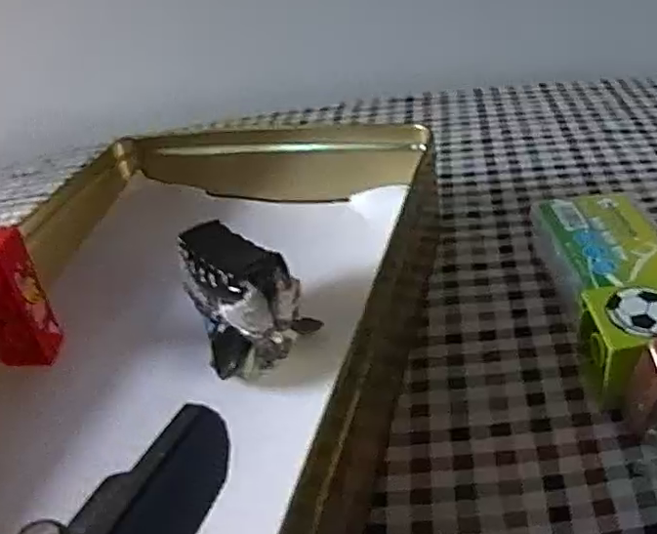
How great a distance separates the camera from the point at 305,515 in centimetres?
12.5

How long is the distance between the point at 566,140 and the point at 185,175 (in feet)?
0.788

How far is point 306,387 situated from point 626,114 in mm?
316

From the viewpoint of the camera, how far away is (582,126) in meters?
0.375

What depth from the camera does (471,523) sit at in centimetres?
16.2

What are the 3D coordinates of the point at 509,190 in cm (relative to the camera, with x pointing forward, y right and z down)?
(31.6, 9.9, -4.2)

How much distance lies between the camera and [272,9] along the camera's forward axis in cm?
45.5

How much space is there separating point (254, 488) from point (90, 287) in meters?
0.156

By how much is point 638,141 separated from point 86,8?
1.514 ft

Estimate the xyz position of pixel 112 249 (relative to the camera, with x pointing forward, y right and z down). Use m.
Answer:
(0.309, -0.118, -0.008)

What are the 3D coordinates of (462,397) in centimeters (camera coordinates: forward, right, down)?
(20.4, 4.6, 4.7)

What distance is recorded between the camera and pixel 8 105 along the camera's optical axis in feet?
1.708

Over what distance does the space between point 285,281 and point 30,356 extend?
0.136 meters

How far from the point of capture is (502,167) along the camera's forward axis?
1.123 ft

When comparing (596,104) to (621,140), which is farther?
(596,104)

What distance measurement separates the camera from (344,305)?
0.250 meters

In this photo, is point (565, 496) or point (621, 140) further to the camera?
point (621, 140)

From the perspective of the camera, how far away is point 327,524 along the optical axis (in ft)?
0.452

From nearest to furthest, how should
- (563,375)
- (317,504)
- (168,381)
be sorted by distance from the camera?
1. (317,504)
2. (563,375)
3. (168,381)

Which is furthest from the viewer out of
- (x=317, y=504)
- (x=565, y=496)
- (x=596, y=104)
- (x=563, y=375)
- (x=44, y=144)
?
(x=44, y=144)

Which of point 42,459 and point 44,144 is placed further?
point 44,144

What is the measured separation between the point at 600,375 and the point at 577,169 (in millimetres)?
181

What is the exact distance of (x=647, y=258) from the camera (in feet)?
0.677
